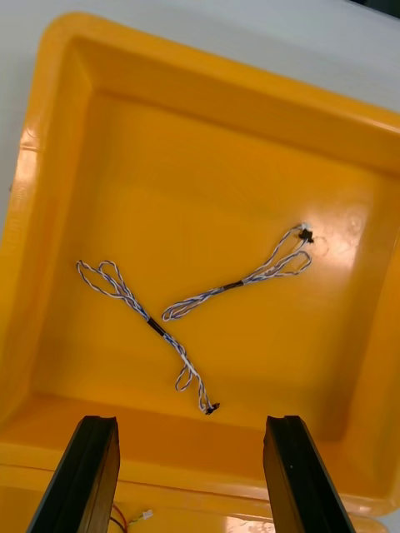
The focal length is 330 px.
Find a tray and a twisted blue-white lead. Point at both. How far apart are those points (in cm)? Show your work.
Tray: pixel (177, 171), depth ≈ 28.5 cm
Twisted blue-white lead: pixel (303, 231), depth ≈ 30.0 cm
Difference in the image plane ≈ 12.6 cm
Depth difference = 30.0 − 28.5 = 1.5 cm
Total distance = √(difference in the image plane² + depth difference²) = √(12.6² + 1.5²) = 12.7 cm
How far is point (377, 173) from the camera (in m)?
0.308
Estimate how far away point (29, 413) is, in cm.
25.8
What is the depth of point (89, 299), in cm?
28.4
